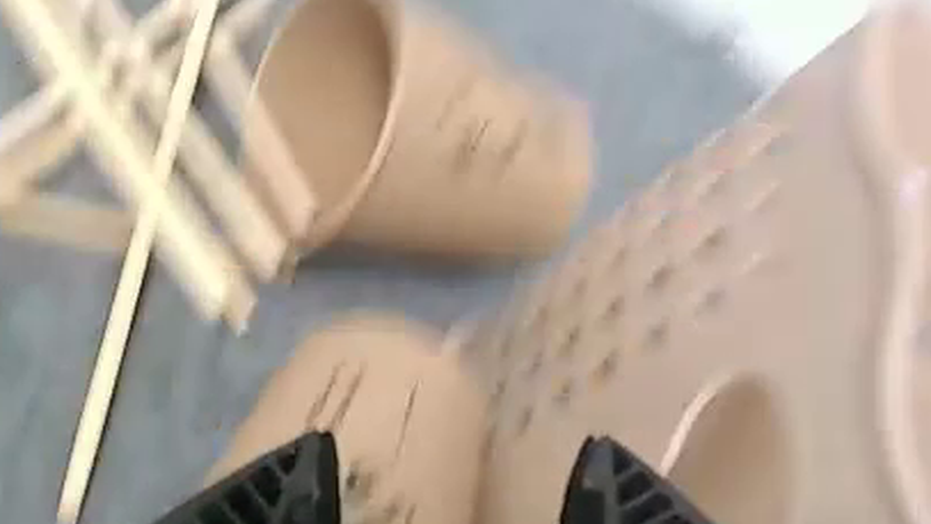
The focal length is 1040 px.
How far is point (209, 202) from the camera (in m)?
0.29
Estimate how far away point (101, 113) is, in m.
0.28
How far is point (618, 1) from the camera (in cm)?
44.3
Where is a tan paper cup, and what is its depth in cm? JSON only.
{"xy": [442, 156], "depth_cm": 28.0}
